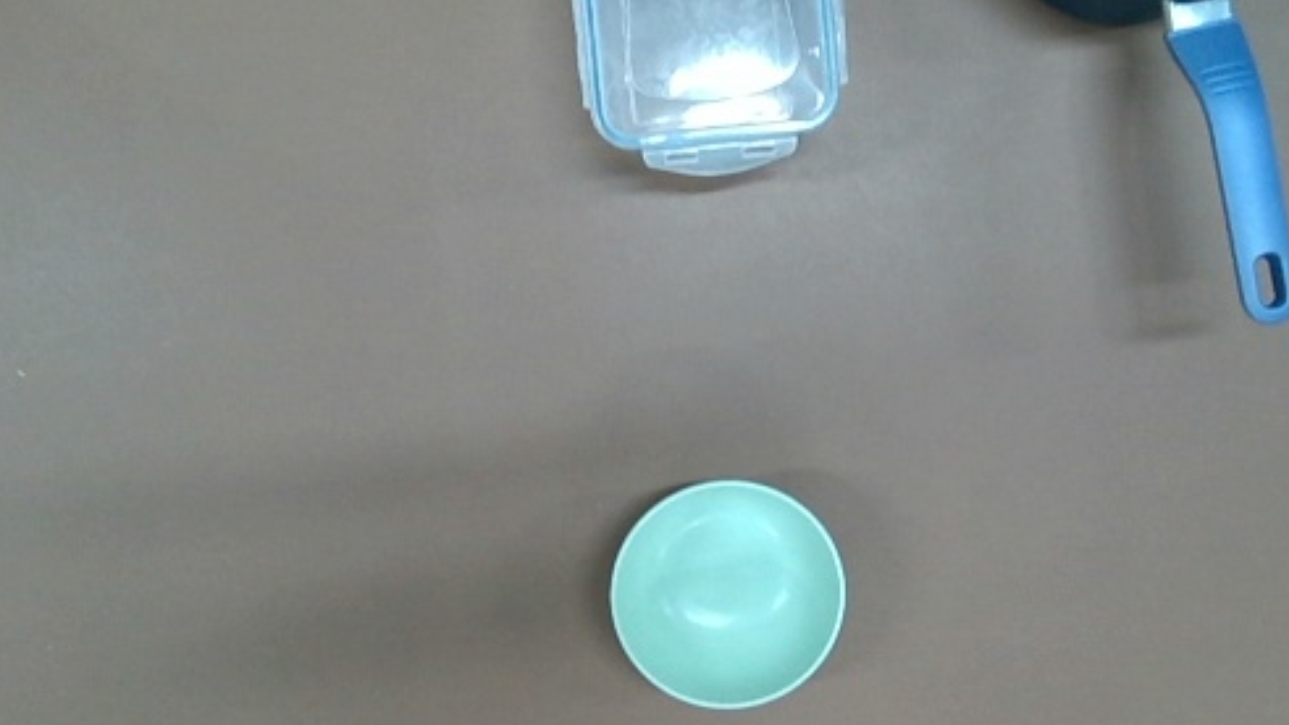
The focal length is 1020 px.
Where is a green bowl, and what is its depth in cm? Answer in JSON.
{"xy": [731, 573], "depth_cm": 62.0}
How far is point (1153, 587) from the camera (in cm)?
63.6
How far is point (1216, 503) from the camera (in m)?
0.63
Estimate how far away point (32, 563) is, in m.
0.62
